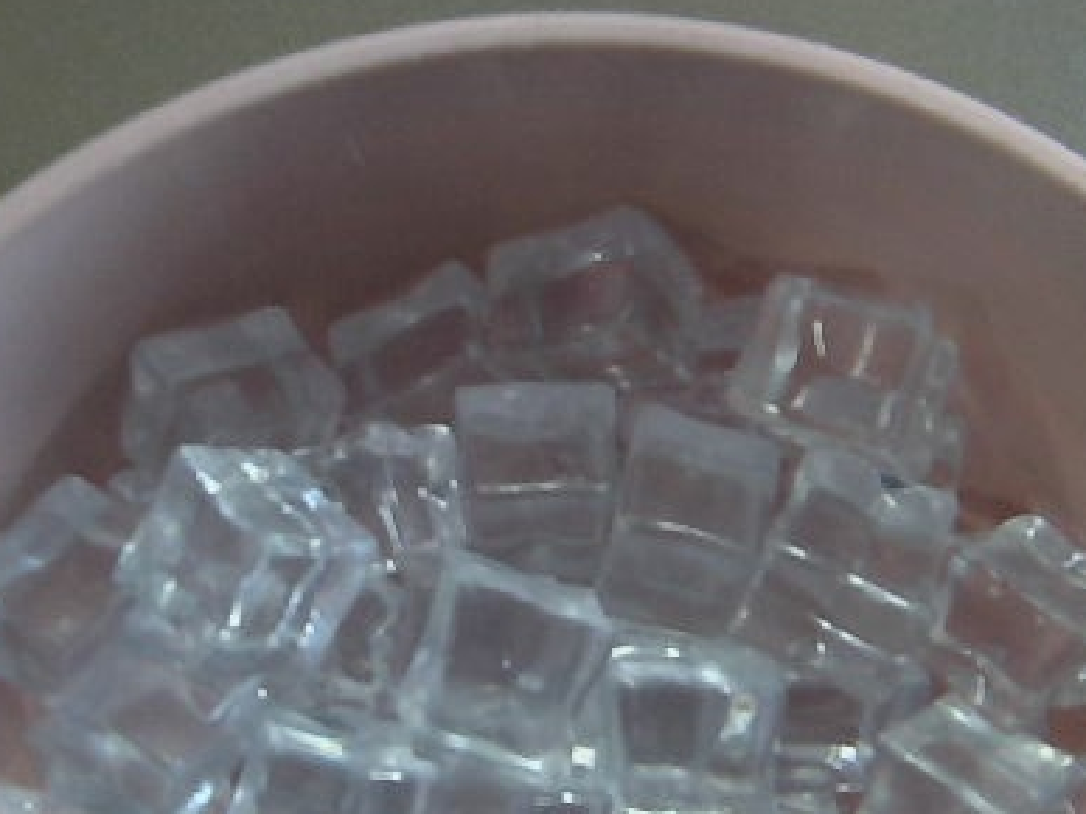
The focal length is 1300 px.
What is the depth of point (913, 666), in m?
0.176
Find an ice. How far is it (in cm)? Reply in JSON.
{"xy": [239, 380], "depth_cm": 18.4}
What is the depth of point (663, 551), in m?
0.175
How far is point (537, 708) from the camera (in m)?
0.170
